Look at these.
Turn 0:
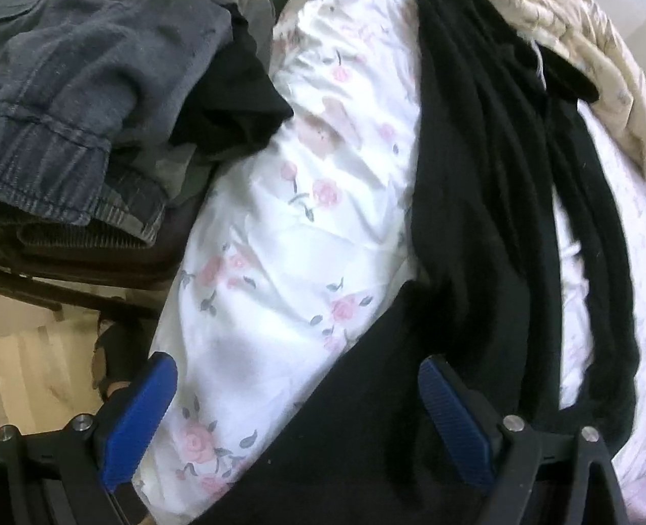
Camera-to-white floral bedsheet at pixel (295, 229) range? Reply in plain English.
The photo places the white floral bedsheet at pixel (295, 229) at a depth of 19.4 centimeters.
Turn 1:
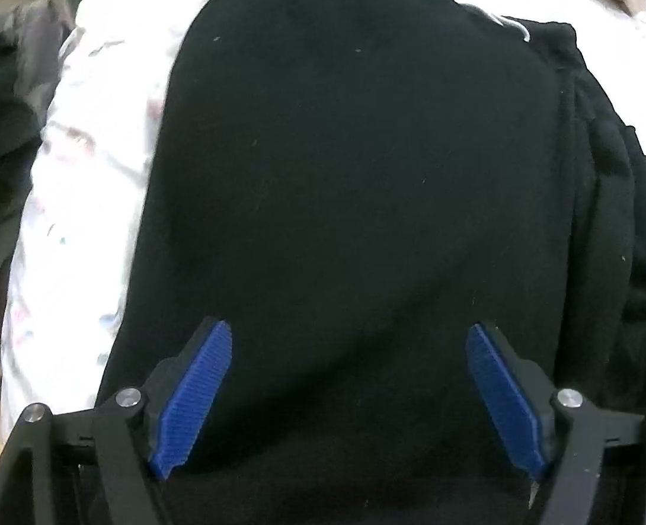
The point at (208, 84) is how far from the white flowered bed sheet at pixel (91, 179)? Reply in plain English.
A straight line from the white flowered bed sheet at pixel (91, 179) to the point at (208, 84) would be 9.6 centimeters long.
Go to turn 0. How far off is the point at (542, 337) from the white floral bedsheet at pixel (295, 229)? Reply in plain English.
Measured point to point, the white floral bedsheet at pixel (295, 229) and the point at (542, 337) are 25.3 centimeters apart.
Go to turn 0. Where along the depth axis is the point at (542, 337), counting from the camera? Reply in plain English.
The point at (542, 337) is at a depth of 24.2 centimeters.
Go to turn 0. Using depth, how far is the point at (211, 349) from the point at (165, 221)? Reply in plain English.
The actual distance between the point at (211, 349) and the point at (165, 221) is close to 11.4 centimeters.
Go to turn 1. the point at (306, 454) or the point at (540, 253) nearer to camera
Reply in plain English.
Weighing the point at (306, 454) against the point at (540, 253) for camera distance, the nearer is the point at (306, 454).
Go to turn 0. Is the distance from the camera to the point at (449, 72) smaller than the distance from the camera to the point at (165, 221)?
no
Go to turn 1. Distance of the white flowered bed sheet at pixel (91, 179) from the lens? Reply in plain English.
The camera is separated from the white flowered bed sheet at pixel (91, 179) by 18.6 centimeters.
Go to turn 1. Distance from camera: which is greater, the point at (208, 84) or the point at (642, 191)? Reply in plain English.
Between the point at (208, 84) and the point at (642, 191), the more distant from the lens is the point at (642, 191).
